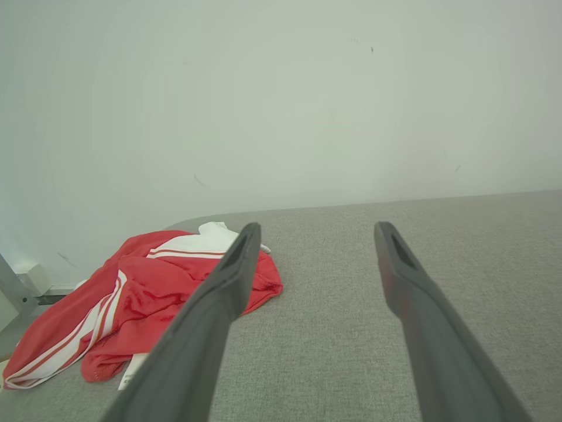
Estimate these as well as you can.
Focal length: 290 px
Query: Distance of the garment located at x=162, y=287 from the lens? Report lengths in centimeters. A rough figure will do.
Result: 32 cm
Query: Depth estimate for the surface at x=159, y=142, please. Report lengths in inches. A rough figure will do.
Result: 26 in
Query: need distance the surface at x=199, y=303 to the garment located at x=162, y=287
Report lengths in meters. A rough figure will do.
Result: 0.28 m
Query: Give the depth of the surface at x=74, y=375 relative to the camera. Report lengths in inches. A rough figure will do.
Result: 11 in
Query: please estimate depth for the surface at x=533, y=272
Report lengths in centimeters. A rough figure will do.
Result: 26 cm
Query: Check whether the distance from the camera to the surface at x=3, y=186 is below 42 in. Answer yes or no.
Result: Yes
